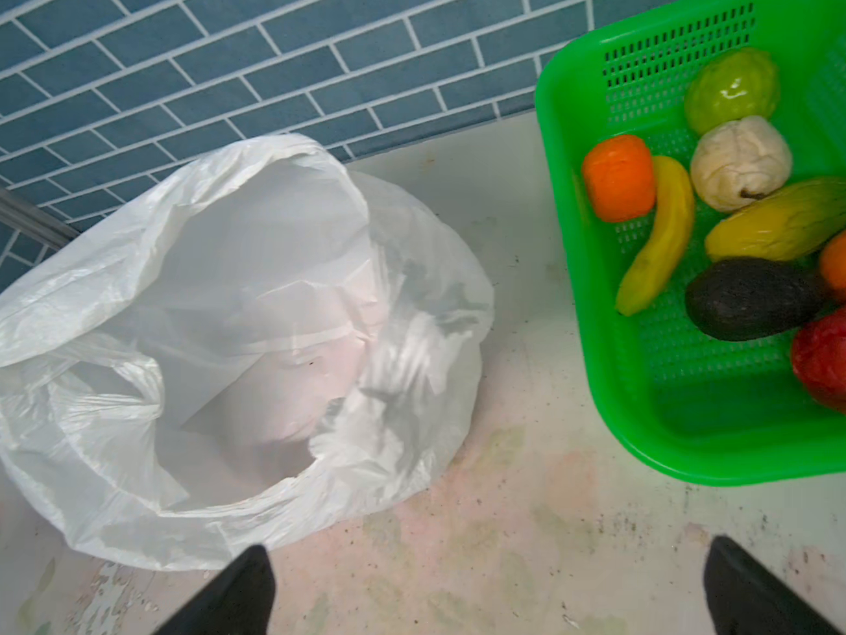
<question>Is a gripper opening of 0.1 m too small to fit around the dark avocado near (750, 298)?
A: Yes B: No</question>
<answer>B</answer>
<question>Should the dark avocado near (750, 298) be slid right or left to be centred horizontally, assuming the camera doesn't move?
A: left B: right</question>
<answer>A</answer>
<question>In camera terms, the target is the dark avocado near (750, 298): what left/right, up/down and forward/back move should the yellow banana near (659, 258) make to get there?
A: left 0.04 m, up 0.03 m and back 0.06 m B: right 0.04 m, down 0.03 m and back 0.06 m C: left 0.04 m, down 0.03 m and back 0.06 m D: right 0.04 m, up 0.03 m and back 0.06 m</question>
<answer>B</answer>
